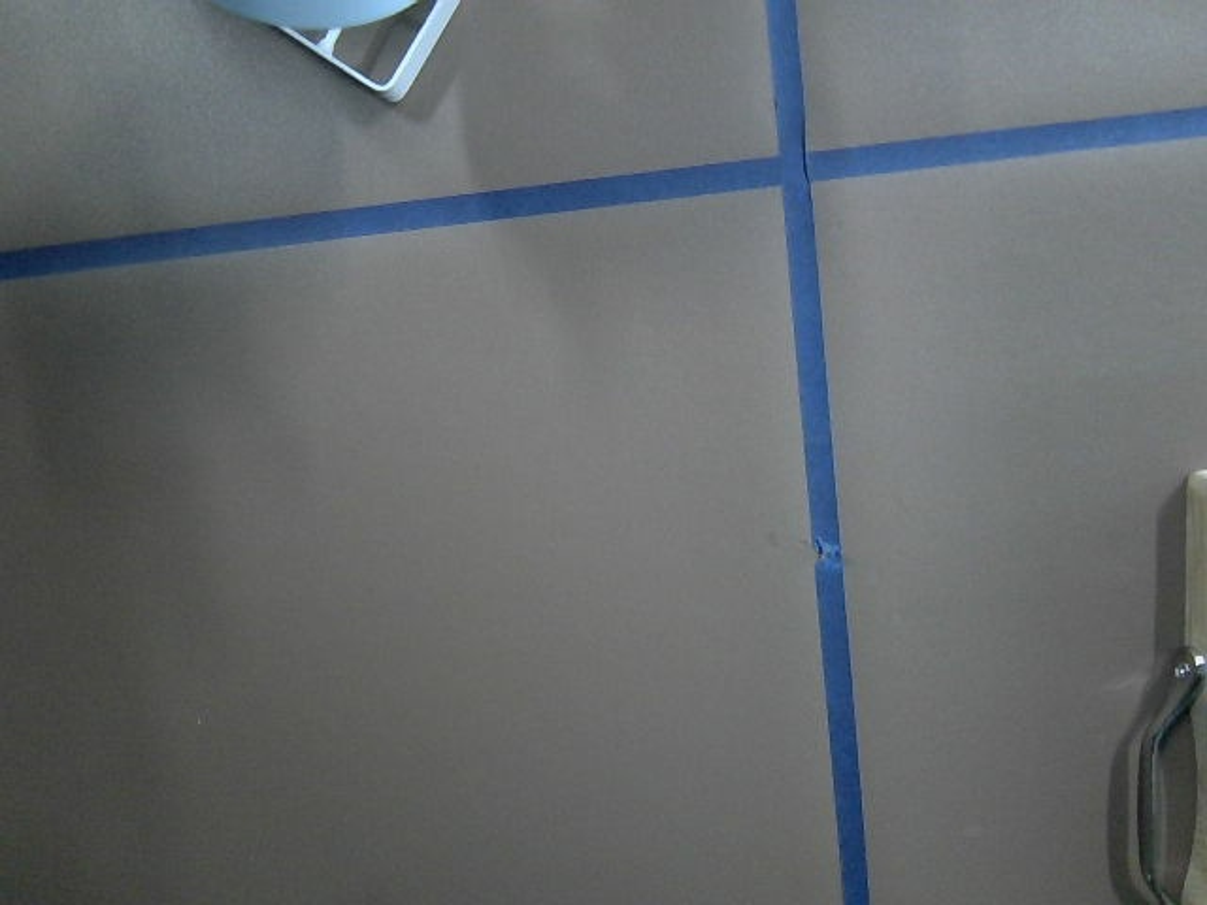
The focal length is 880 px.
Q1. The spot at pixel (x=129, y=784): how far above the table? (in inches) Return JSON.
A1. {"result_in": 0.0}

